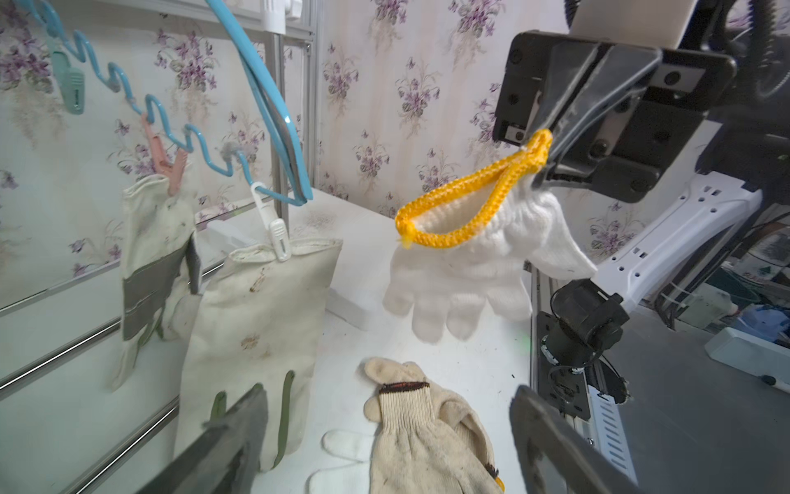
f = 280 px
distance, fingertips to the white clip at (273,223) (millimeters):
197
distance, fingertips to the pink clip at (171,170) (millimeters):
328
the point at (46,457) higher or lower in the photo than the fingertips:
lower
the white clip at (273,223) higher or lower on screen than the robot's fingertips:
higher
